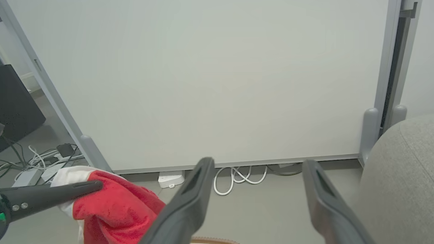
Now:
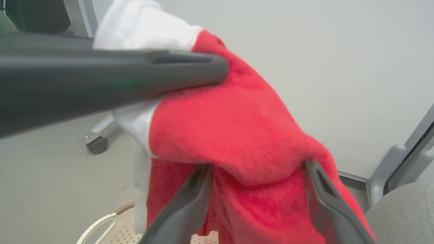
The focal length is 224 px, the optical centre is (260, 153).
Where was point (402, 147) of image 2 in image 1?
[373, 110]
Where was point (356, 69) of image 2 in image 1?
[300, 55]
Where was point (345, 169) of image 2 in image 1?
[332, 152]
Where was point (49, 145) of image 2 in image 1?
[45, 229]
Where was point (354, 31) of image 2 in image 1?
[283, 23]
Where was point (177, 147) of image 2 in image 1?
moved
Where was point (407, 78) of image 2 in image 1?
[347, 46]
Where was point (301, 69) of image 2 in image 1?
[252, 73]
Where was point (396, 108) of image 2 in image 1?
[350, 76]
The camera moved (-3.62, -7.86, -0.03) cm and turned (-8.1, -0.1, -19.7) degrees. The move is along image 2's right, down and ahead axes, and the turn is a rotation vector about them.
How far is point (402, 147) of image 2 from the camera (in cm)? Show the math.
In image 1: (373, 110)
Lens distortion: small
Corrected for the turn = (373, 110) rotated by (8.1, 0.1, 19.7) degrees = (390, 119)
Shift in y = 119 - 147 = -28 px
Pixels from centre = 119 - 153 = -34 px
Depth = (focal length * move down - pixels from centre * move ahead) / shift = (224 * (-7.86) - (-34) * (-0.03)) / (-28) = (-1760.64 - 1.02) / (-28) = -1761.66 / (-28) = 62.9 cm
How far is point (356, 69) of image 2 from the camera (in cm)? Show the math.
In image 1: (300, 55)
Lens distortion: small
Corrected for the turn = (300, 55) rotated by (8.1, 0.1, 19.7) degrees = (342, 37)
Shift in y = 37 - 69 = -32 px
Pixels from centre = 37 - 153 = -116 px
Depth = (focal length * move down - pixels from centre * move ahead) / shift = (224 * (-7.86) - (-116) * (-0.03)) / (-32) = (-1760.64 - 3.48) / (-32) = -1764.12 / (-32) = 55.1 cm
